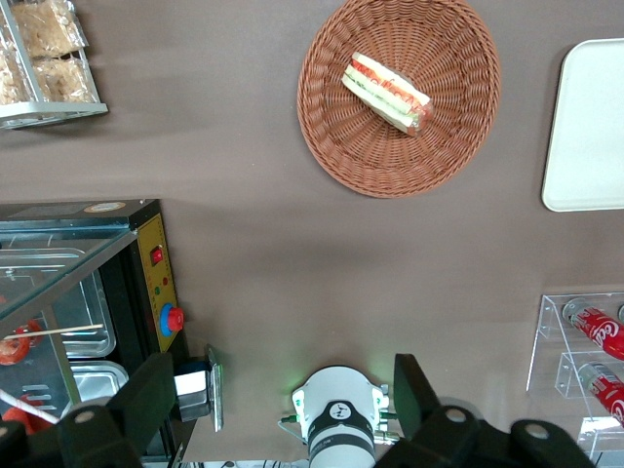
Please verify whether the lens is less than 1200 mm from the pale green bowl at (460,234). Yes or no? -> can't see any pale green bowl
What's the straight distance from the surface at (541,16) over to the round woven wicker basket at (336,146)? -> 356 mm
